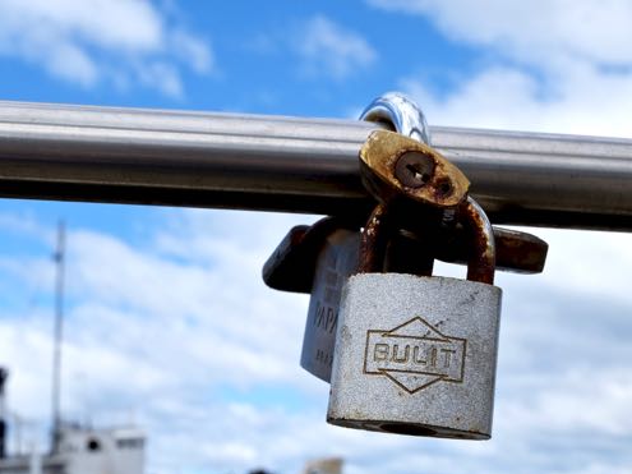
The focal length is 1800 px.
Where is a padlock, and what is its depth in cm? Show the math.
Position in the image: (419, 341)
Endpoints: (398, 433), (467, 198)
Size in pixels = √((467 - 398)² + (433 - 198)²) = 245 px
Real size ≈ 7.2 cm
Distance from the camera = focal length · real size / size in pixels = 1800 · 7.2 / 245 = 52.9 cm
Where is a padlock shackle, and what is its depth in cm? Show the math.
Position in the image: (469, 224)
Endpoints: (363, 238), (494, 243)
Size in pixels = √((494 - 363)² + (243 - 238)²) = 131 px
Real size ≈ 4.0 cm
Distance from the camera = focal length · real size / size in pixels = 1800 · 4.0 / 131 = 55.0 cm
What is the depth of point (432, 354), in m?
0.526
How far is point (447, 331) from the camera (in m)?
0.527
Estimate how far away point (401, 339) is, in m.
0.529
